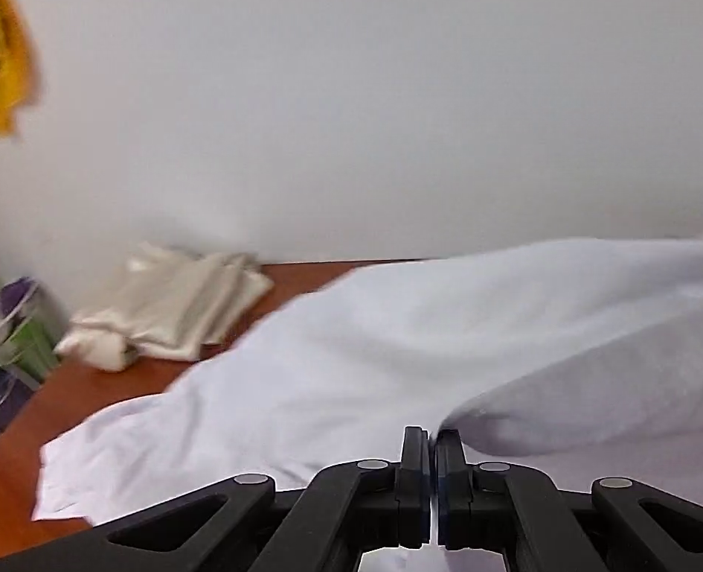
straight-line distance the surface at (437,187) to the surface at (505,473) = 0.524 meters
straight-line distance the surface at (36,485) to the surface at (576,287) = 0.727 meters
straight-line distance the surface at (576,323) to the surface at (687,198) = 0.187 meters
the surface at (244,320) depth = 0.761 meters
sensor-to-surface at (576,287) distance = 0.407 meters
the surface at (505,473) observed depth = 0.096 meters
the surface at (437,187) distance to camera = 0.598 meters
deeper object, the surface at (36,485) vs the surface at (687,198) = the surface at (36,485)
